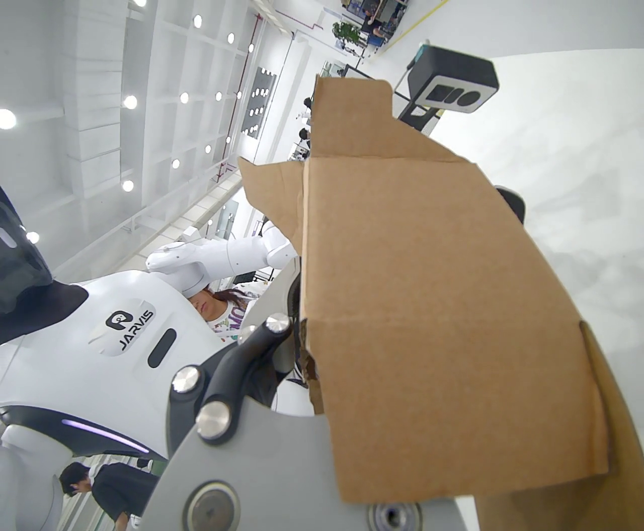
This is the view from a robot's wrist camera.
Along the viewing direction, how far away is the point at (x=438, y=14)? (Unit: metres) No need to be exact.
2.3 m
Along the viewing direction, how far away is the point at (x=241, y=316)? (Unit: metres) No need to be exact.
1.0 m
Along the viewing direction, how far away is the point at (x=275, y=243)? (Unit: metres) No need to be exact.
0.6 m
Along the viewing direction, how far away is the point at (x=121, y=58)? (Unit: metres) No need to be exact.
3.5 m
